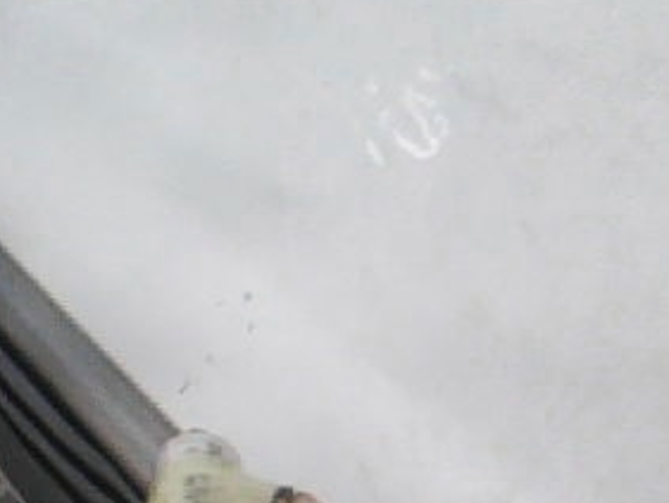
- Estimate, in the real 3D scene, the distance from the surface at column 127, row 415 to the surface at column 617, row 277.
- About 144 millimeters apart.
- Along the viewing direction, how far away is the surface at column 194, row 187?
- I'd say 325 millimeters.
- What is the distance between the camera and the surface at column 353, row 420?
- 285 millimeters.
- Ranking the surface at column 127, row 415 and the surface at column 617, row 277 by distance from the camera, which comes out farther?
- The surface at column 127, row 415 is the more distant one.
